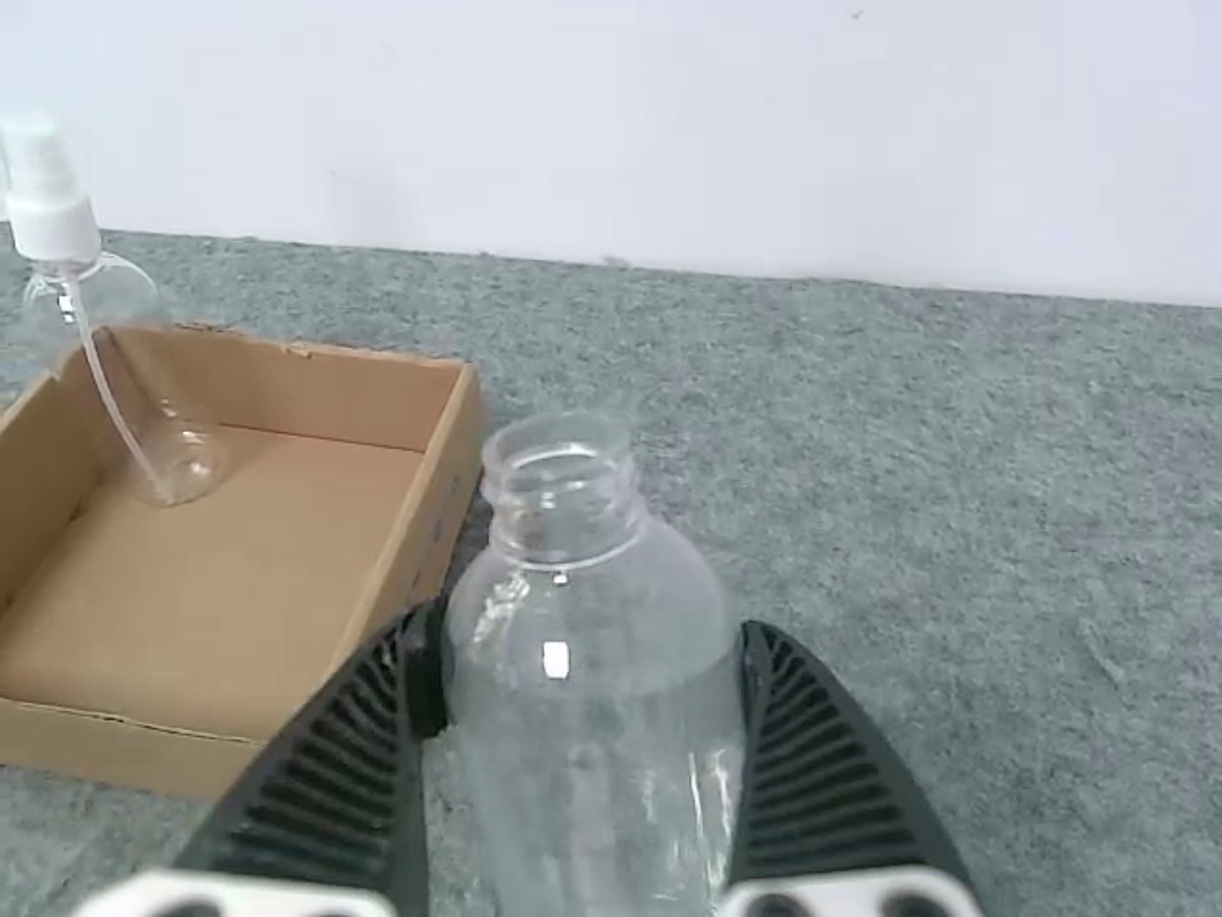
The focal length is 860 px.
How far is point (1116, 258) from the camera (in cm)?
40.3
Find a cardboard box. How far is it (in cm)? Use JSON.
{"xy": [167, 635], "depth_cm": 28.9}
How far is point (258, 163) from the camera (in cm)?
42.2
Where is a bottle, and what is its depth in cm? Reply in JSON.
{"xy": [90, 300], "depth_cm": 28.7}
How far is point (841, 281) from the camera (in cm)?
41.7
